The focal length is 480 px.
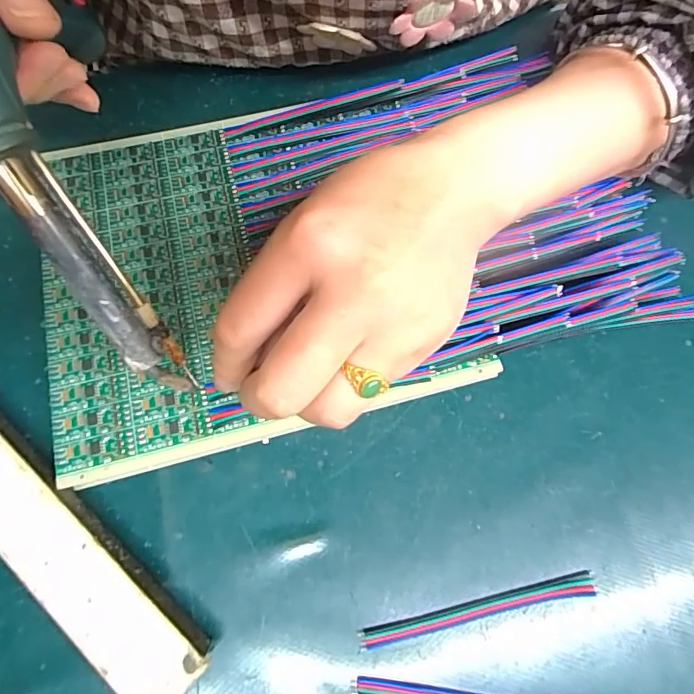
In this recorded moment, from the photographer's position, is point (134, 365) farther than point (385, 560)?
No

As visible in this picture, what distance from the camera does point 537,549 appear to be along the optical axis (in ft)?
0.709

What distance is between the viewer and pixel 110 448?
0.202 m

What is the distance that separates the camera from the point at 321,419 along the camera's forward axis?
16.6 centimetres

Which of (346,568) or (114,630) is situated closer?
(114,630)

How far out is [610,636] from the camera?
8.27 inches

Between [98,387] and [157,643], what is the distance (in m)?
0.100

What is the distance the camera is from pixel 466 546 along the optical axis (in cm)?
21.5

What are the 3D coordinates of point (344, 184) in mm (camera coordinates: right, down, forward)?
(-1, -57, 159)

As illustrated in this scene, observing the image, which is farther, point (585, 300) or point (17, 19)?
point (585, 300)

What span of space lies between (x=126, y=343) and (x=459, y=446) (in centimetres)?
14.8

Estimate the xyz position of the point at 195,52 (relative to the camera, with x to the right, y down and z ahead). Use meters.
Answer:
(-0.082, -0.160, 0.235)

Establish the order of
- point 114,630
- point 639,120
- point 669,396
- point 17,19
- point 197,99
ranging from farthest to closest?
1. point 197,99
2. point 669,396
3. point 639,120
4. point 114,630
5. point 17,19

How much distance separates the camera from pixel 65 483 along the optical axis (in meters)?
0.198

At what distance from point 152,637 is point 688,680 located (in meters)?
0.203

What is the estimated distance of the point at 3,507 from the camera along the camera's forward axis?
189 mm

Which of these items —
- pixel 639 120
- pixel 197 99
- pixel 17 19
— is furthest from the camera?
pixel 197 99

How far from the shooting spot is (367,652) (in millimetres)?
203

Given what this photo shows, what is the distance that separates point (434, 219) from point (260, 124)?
0.450 ft

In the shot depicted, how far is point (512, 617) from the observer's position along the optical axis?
0.689ft

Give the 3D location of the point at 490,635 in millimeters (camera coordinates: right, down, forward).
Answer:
(55, 112, 208)

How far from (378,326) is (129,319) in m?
0.091

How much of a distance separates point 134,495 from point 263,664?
84mm
